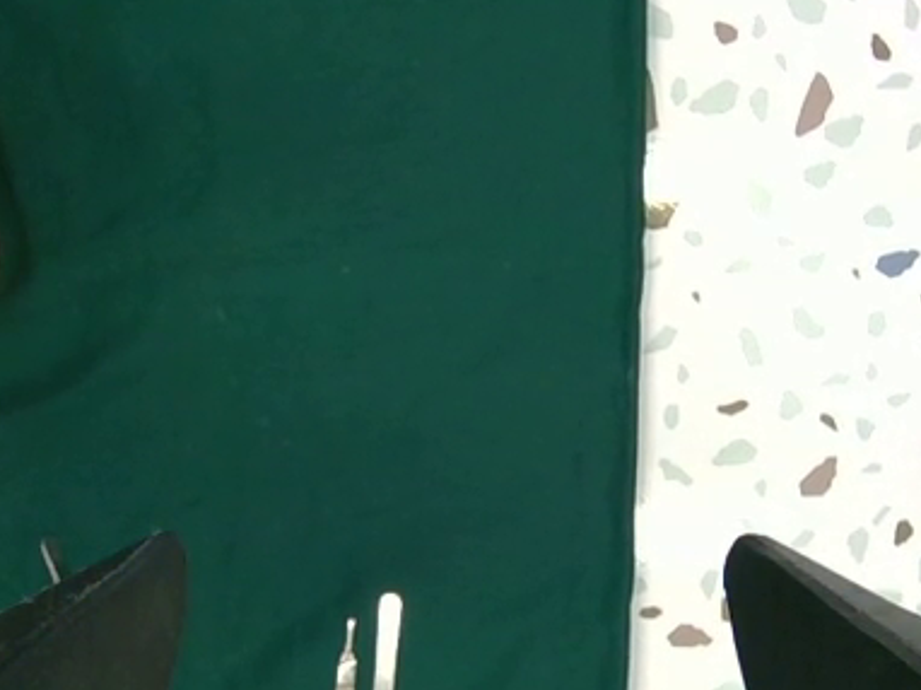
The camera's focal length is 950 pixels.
[request] From the tips of the fingers, how far forward along the approach axis is the dark green cloth drape?
[A] 11.6 inches [B] 7.3 inches [C] 2.9 inches [D] 4.6 inches
[reply] [A]
[request] To get my fingers lined up with the dark green cloth drape, which way and how far do I move sideways?
[A] 2.7 inches left [B] 2.7 inches right
[reply] [A]
